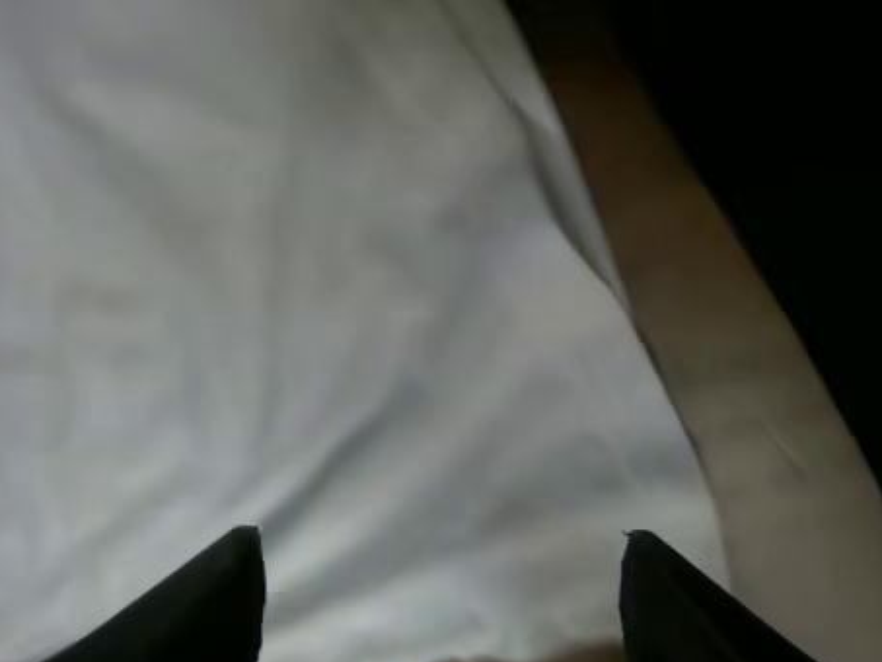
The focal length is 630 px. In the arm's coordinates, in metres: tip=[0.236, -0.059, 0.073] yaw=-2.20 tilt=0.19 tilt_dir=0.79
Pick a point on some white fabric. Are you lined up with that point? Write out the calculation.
White fabric: pixel (222, 304)
Spot straight below the gripper: (503, 356)
Gap right in the image ≈ -0.082 m
Gap up in the image ≈ 0.009 m
Image right, in the arm's axes = (cos(yaw), sin(yaw)) = (cos(-2.20), sin(-2.20)) = (-0.589, -0.808)
Image up, in the arm's axes = (-sin(yaw), cos(yaw)) = (0.808, -0.589)
Move = gap right × image right + gap up × image up = -0.082 × (-0.589, -0.808) + 0.009 × (0.808, -0.589) = (0.056, 0.061) m
New position = tip + move = (0.236, -0.059) + (0.056, 0.061) = (0.292, 0.002) m
Length of the move = √(0.056² + 0.061²) = 0.083 m
Lined up (within 0.02 m)? 0.083 ≥ 0.02, so no
